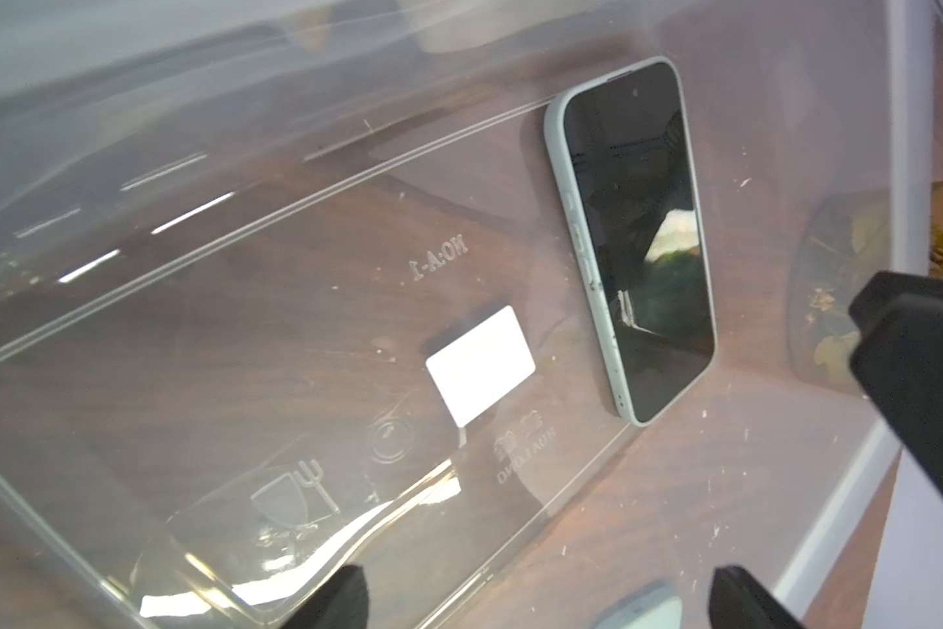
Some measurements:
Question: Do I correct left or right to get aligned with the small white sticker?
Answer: Left.

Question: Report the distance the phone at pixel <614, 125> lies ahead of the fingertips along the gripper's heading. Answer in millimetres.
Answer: Around 140 millimeters.

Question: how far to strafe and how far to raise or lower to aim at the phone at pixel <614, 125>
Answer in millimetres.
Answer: 35 millimeters right, 73 millimeters up.

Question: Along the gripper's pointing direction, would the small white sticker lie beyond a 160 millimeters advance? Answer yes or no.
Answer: No.

